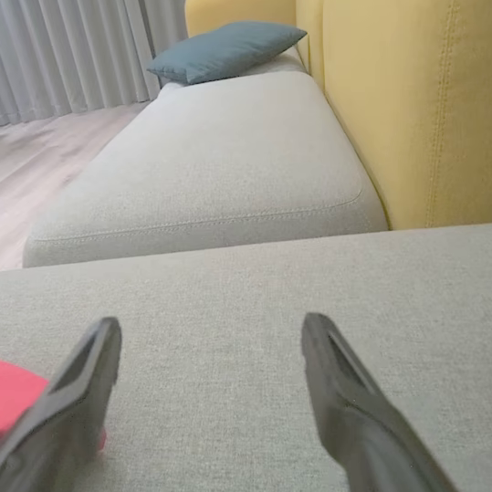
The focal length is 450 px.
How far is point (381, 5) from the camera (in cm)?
61.7
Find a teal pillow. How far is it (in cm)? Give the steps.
Location: (210, 57)
Edges: (158, 76), (294, 27)
Apparent size = √((294 - 158)² + (76 - 27)²) = 145 px
Real size ≈ 52.8 cm
Depth = focal length · real size / apparent size = 450 · 52.8 / 145 = 163.9 cm
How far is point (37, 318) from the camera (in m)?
0.398
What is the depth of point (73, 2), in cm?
331.0
